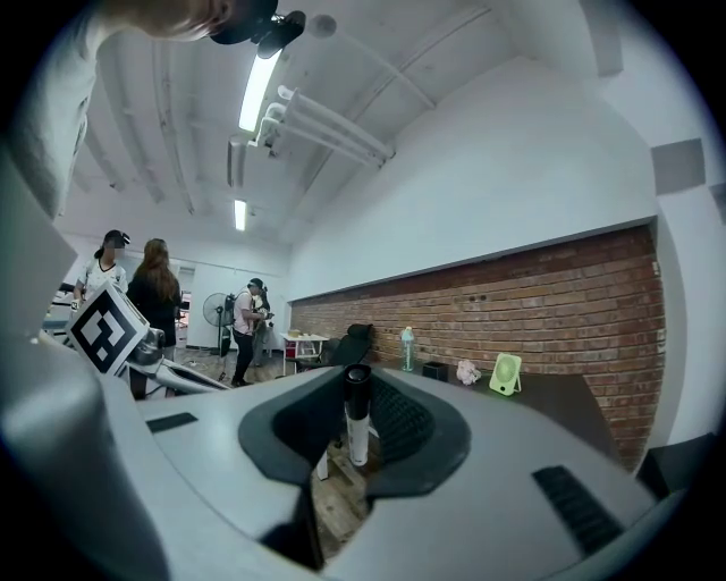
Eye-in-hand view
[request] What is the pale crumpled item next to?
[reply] It is next to the small green fan on the dark table.
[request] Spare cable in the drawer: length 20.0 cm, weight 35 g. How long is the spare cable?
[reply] The spare cable is 20.0 cm long.
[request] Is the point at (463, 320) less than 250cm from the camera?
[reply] yes
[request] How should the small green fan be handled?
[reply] Grip its frame gently, keeping clear of the blades.
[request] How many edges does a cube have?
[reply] A cube has 12 edges.
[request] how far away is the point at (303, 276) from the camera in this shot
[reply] 364cm
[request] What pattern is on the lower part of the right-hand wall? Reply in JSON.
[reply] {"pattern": "brick"}
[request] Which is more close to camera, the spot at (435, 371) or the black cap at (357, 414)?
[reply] the black cap
